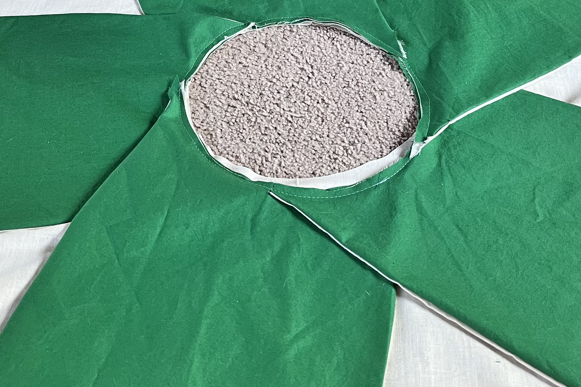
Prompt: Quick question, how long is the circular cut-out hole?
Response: roughly 0.30 m

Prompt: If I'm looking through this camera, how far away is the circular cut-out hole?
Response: roughly 1.72 m

